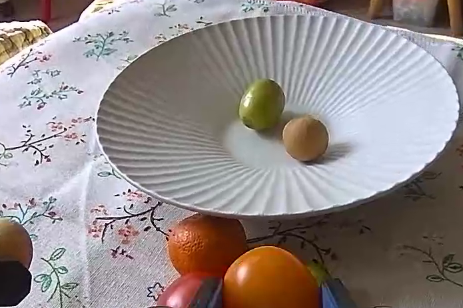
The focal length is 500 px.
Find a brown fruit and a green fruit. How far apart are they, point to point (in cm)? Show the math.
Brown fruit: pixel (306, 138), depth ~ 27.3 cm
Green fruit: pixel (260, 104), depth ~ 29.9 cm
Gap across the image ~ 3.4 cm
Depth gap = 29.9 - 27.3 = 2.6 cm
Total distance = sqrt(gap across the image**2 + depth gap**2) = sqrt(3.4**2 + 2.6**2) = 4.3 cm
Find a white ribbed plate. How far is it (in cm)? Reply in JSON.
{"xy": [156, 148], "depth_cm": 26.9}
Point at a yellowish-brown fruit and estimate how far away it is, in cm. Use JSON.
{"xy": [4, 243], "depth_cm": 16.5}
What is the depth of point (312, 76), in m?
0.333
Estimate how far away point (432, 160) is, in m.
0.221
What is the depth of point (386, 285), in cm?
21.7
